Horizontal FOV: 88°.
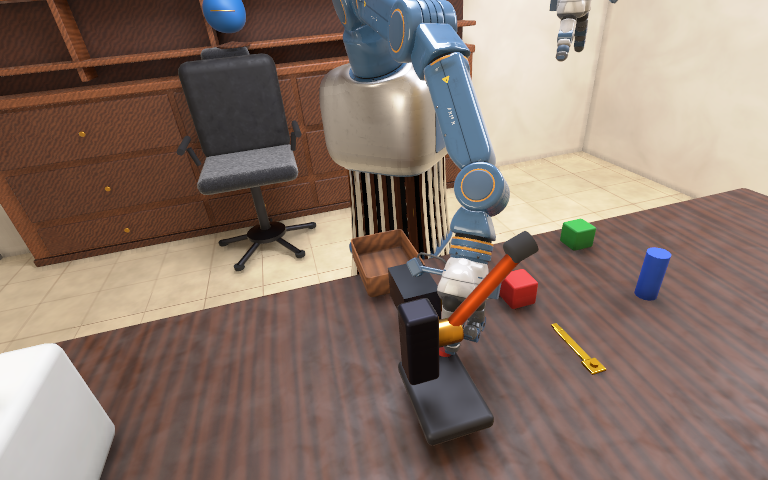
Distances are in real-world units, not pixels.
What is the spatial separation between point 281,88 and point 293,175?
65.3 cm

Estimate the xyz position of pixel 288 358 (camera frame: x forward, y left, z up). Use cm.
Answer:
(66.5, 15.9, -19.7)

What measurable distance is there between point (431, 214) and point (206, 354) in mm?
785

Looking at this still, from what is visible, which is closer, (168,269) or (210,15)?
(210,15)

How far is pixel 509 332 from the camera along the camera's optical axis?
0.676 metres

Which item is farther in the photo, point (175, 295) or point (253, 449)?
point (175, 295)

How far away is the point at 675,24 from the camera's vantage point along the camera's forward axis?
2535 millimetres

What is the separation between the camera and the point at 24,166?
225.3cm

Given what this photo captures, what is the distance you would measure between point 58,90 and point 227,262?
4.357ft

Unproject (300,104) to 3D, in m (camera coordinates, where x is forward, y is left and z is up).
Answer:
(2.499, 0.521, 0.846)

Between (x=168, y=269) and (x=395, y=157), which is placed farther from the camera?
(x=168, y=269)

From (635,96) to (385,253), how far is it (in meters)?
2.924

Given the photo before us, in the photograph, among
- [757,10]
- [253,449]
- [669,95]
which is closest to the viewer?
[253,449]

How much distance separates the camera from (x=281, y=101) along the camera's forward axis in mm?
2356

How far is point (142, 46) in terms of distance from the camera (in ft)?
7.555

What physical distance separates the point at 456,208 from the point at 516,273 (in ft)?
6.874

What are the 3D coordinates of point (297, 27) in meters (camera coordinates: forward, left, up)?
(2.467, 0.533, 1.309)

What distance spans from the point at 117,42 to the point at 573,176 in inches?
124.18

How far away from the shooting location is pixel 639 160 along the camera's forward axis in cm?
300.0

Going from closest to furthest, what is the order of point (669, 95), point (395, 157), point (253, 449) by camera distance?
point (253, 449), point (395, 157), point (669, 95)

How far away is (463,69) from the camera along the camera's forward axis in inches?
22.90

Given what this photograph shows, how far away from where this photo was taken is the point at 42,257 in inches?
99.54

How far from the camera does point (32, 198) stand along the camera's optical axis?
234.0cm
